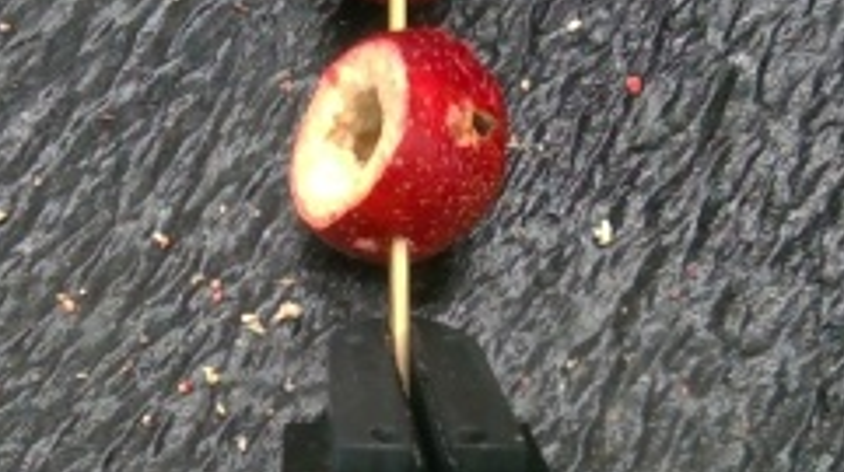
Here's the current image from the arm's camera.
Let me know whether the fruit located at (404, 127) exceeds 1 centimeter in width. Answer yes or no. -> Yes
i need the depth for the fruit located at (404, 127)
A rough figure will do. -> Depth: 9 centimeters.
